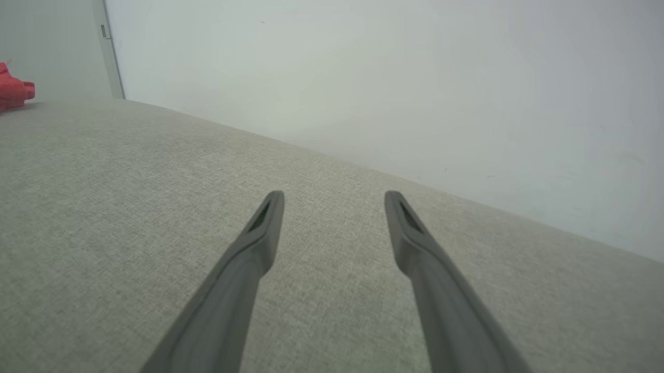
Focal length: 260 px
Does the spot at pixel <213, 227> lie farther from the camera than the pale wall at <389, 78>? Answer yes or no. No
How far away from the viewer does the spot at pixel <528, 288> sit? 16.2 cm.
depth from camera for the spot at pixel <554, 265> I'd estimate 19.1 cm.
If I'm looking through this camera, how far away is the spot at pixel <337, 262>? Its depth is about 15.8 cm.
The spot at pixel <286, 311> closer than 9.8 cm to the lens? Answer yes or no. No
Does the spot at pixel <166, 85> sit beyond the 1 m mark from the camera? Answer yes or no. No
